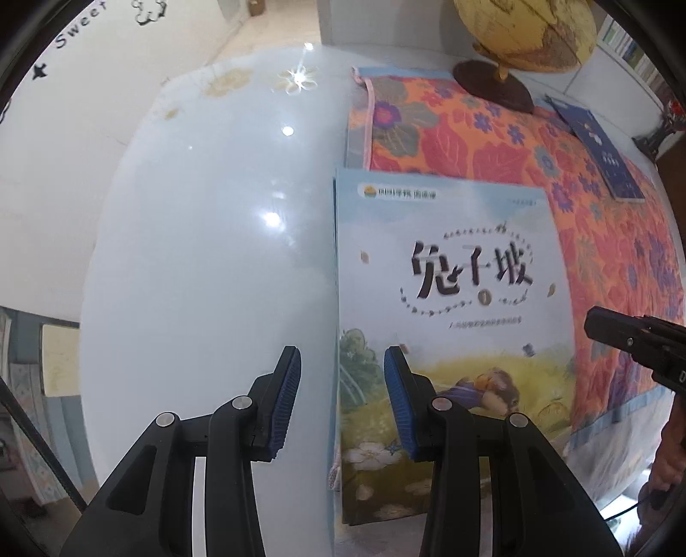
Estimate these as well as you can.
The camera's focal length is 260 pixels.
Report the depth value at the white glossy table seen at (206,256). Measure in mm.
229mm

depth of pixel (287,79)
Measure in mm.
284mm

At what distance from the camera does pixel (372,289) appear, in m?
0.143m

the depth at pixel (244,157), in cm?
25.2cm

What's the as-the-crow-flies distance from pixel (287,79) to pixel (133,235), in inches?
11.5in

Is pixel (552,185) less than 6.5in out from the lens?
No

